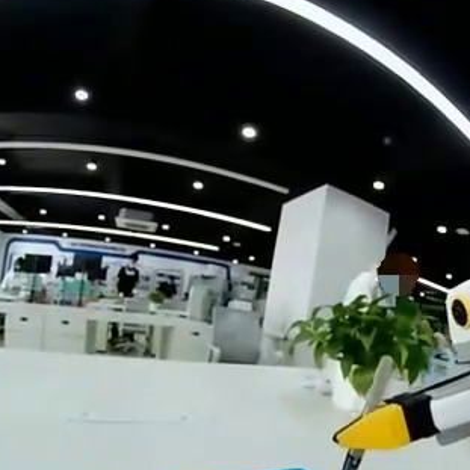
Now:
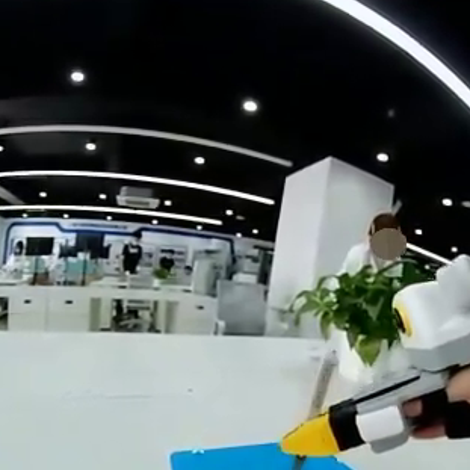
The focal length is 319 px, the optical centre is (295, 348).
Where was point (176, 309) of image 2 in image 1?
[171, 334]
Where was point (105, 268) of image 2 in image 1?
[101, 289]
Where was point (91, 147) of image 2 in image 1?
[92, 167]
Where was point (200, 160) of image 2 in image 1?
[198, 185]
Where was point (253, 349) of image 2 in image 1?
[248, 377]
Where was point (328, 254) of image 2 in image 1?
[324, 283]
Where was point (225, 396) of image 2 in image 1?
[219, 425]
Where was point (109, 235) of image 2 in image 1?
[107, 256]
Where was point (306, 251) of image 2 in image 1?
[301, 279]
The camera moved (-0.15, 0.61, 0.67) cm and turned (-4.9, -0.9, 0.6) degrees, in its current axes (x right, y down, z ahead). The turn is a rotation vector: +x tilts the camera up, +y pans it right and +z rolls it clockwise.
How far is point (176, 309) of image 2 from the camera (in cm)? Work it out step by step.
Same point in image 1: (171, 334)
Lens distortion: too large to triangulate
Depth by eye ≈ 262.6 cm
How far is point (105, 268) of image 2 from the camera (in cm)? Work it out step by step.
Same point in image 1: (101, 289)
Lens distortion: too large to triangulate
Depth by eye ≈ 425.7 cm
